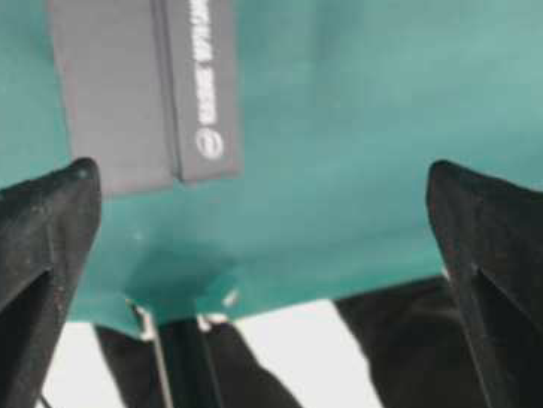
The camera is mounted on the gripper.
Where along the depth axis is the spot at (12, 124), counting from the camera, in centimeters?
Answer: 38.2 centimeters, roughly.
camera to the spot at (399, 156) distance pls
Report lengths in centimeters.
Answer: About 44.4 centimeters from the camera.
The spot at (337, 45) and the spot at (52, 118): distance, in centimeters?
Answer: Close to 12.3 centimeters.
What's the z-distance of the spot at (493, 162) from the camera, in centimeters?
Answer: Approximately 46.4 centimeters.
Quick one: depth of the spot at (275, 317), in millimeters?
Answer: About 476 millimeters from the camera.
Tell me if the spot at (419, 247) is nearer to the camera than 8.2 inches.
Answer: Nope.
